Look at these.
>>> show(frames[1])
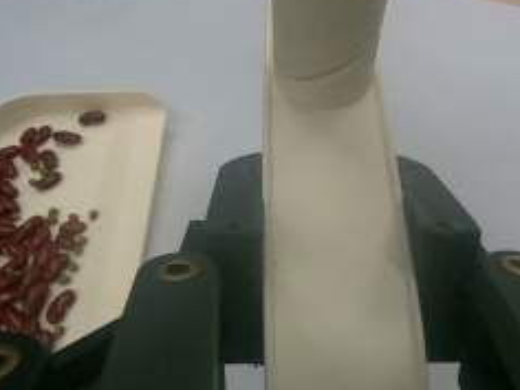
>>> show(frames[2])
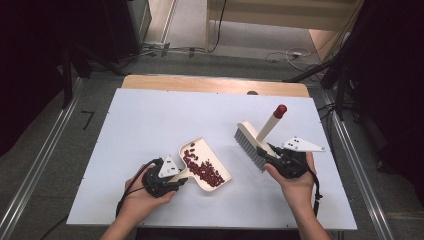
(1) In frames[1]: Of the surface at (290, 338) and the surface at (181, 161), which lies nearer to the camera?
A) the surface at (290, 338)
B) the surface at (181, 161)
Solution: A)
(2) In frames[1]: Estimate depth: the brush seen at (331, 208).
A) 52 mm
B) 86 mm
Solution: B)
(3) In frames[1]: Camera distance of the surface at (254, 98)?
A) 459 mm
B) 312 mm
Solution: B)
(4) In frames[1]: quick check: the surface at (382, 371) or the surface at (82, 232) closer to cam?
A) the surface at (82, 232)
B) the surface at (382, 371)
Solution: B)
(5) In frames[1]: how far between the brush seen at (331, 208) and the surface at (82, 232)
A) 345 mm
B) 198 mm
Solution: B)
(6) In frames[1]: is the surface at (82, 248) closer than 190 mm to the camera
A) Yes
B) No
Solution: B)
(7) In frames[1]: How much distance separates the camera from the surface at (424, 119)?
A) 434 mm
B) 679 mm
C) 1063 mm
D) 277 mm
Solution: D)
